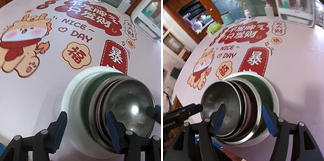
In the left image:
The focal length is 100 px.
Q: Where along the depth axis is the steel bowl seen at (131, 108), counting from the camera? A rough figure will do.
A: Approx. 0.14 meters.
Q: In this picture, how far from the camera is the white plate seen at (74, 93)? A rough figure will do.
A: Approx. 0.19 meters.
Q: Judging from the image, how far is the round table seen at (8, 93) from the green bowl seen at (86, 97)? A rough figure will do.
A: Approx. 0.18 meters.
Q: For the spot at pixel (137, 130) and the green bowl seen at (86, 97), whose distance to the camera is larger?
A: The green bowl seen at (86, 97).
Q: I'd like the distance from the camera to the spot at pixel (84, 148). A rough figure will do.
A: Approx. 0.15 meters.
Q: which is deeper the round table seen at (8, 93) or the spot at pixel (37, 62)
A: The spot at pixel (37, 62).
